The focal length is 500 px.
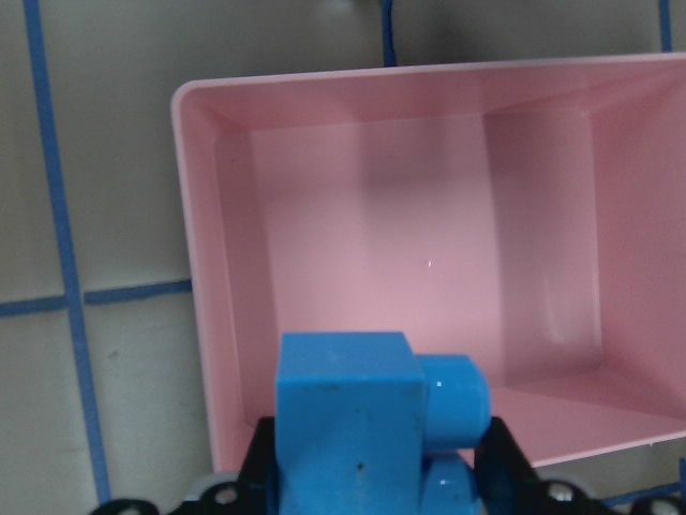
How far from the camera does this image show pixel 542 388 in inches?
15.78

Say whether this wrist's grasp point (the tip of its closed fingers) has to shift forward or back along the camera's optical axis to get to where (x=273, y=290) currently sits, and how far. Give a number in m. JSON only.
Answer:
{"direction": "forward", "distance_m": 0.209}

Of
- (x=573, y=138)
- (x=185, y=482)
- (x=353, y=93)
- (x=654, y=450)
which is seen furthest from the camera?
(x=654, y=450)

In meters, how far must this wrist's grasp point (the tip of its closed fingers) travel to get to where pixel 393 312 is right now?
0.228

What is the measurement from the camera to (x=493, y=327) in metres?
0.401

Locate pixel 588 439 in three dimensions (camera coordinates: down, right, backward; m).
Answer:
(0.117, 0.159, -0.324)

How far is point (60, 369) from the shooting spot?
35.5cm

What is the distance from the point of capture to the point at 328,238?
374 millimetres

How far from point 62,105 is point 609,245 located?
16.72 inches

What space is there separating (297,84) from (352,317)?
0.181 metres

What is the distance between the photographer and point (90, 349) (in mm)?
357

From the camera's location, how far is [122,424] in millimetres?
364

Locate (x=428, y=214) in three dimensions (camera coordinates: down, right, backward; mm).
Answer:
(-35, 64, -385)

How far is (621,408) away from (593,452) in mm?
66

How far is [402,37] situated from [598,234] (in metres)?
0.224

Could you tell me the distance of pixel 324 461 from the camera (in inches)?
4.88

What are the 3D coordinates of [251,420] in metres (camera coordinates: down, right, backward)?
(0.121, -0.071, -0.375)

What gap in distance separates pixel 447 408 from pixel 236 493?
56mm

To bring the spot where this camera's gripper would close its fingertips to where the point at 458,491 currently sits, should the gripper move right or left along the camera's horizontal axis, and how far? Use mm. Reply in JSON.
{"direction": "right", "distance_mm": 18}

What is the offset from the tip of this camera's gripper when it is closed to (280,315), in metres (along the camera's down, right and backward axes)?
(-0.015, -0.061, -0.212)

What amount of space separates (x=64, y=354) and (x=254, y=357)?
0.134 m

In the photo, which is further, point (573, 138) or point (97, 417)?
point (573, 138)

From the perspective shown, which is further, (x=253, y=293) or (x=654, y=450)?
(x=654, y=450)

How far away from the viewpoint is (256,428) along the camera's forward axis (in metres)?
0.147

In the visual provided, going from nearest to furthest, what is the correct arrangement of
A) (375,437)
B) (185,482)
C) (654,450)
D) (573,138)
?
1. (375,437)
2. (185,482)
3. (573,138)
4. (654,450)

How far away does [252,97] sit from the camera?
0.281m

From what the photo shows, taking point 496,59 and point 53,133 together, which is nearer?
point 53,133
